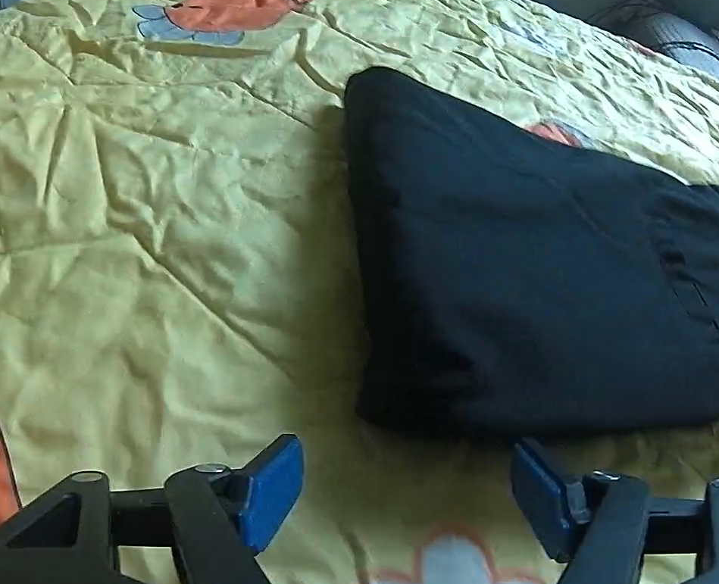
nearest to cam (the point at (490,382)|the point at (225,132)) = the point at (490,382)
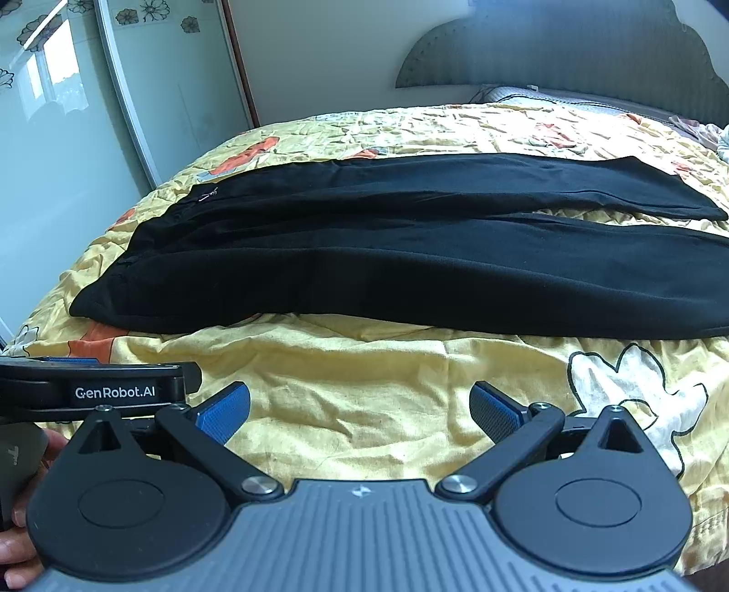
nearest to cam (the point at (186,121)|the point at (248,90)) = the point at (186,121)
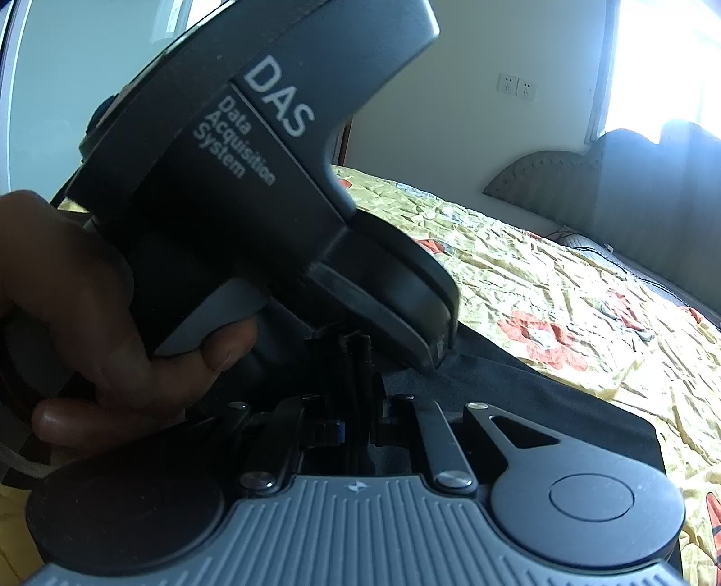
nearest to cam (the point at (375,412)|the point at (608,241)) = the point at (375,412)
